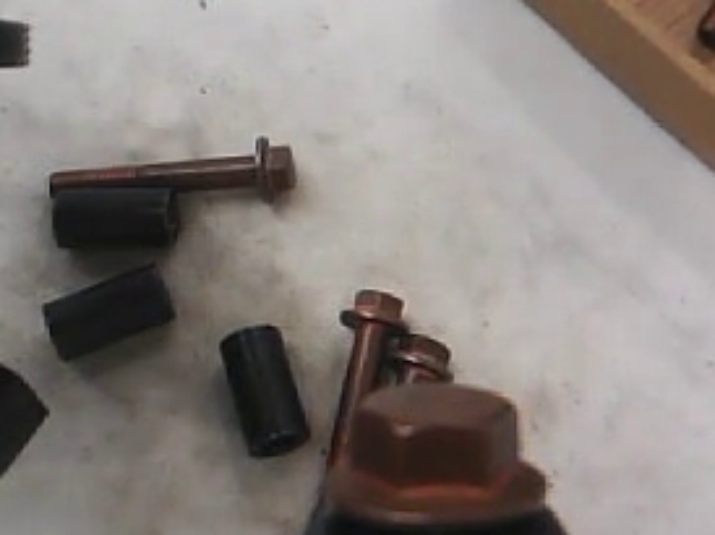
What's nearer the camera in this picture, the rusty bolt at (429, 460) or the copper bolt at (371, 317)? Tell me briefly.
The closer one is the rusty bolt.
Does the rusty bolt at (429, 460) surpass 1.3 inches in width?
Nope
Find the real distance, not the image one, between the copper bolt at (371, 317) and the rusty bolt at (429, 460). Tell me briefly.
Looks like 10.0 inches.
